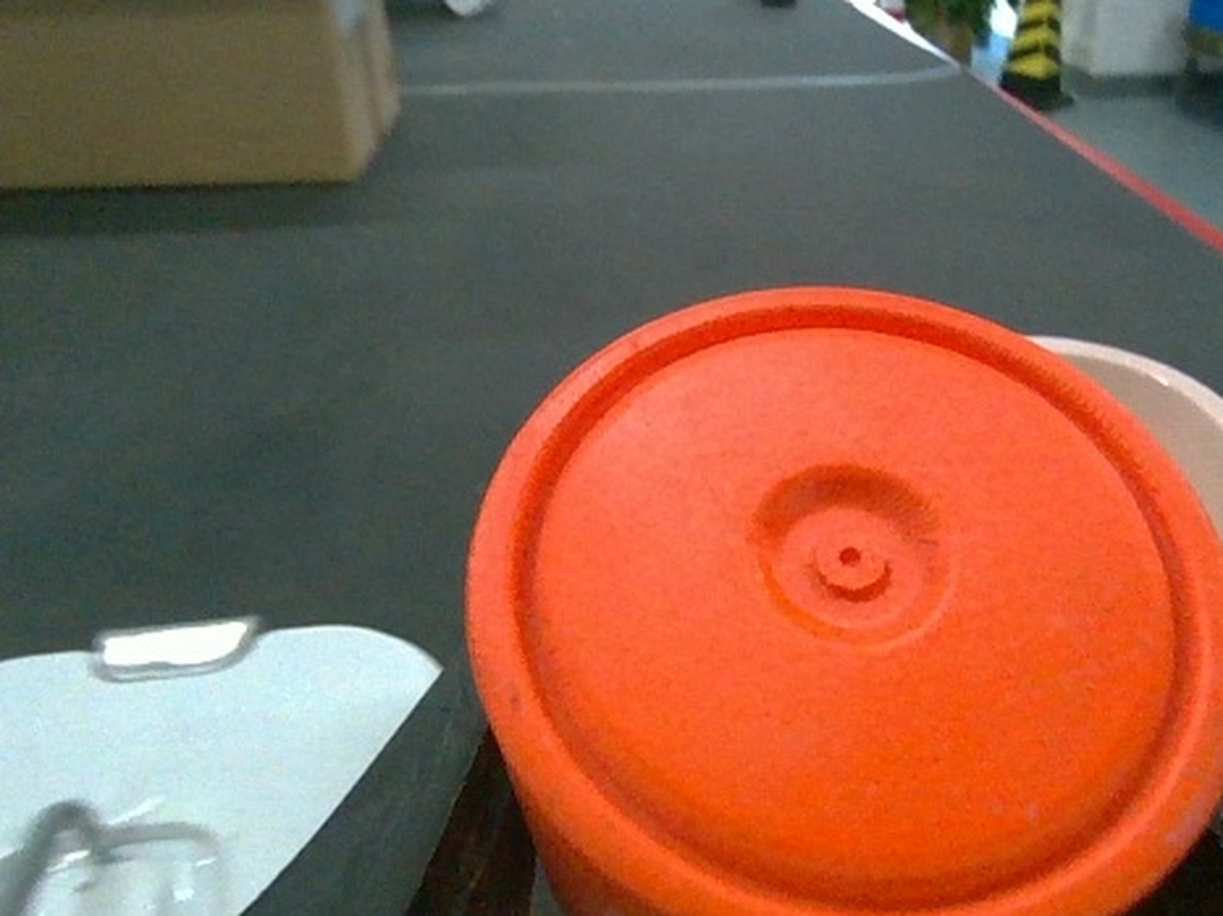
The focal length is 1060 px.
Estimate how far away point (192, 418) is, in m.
0.660
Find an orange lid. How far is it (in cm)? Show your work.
Pixel: (854, 625)
Endpoints: (505, 460), (1211, 813)
Apparent size = √((1211 - 505)² + (813 - 460)²) = 789 px
Physical size ≈ 4.8 cm
Distance = focal length × physical size / apparent size = 1060 × 4.8 / 789 = 6.4 cm
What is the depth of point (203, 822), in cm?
38.9
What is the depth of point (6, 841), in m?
0.383
